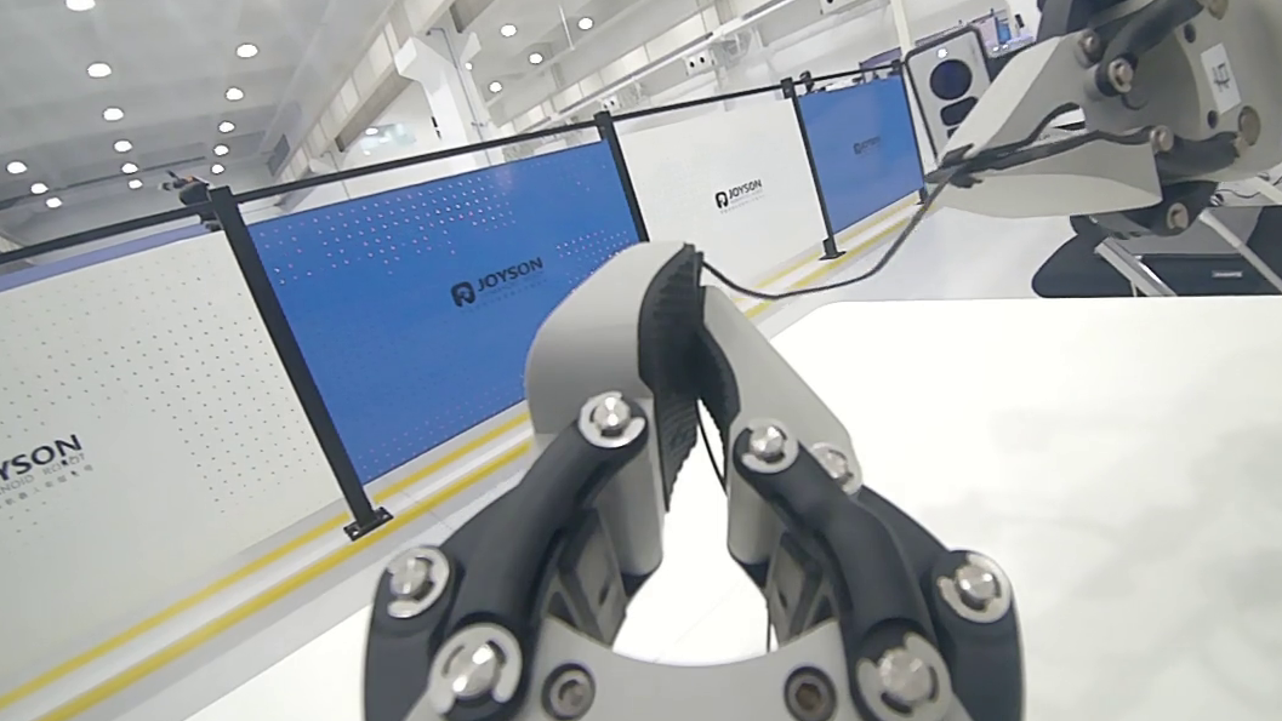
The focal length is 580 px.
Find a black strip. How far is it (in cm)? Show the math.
Position in the image: (366, 516)
Opposite edges: (210, 197), (370, 529)
Size in pixels = √((370 - 210)² + (529 - 197)²) = 369 px
Real size ≈ 113.7 cm
Depth = focal length × real size / size in pixels = 580 × 113.7 / 369 = 178.7 cm
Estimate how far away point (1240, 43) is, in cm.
19.9
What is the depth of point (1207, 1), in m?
0.196
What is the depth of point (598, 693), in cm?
6.0
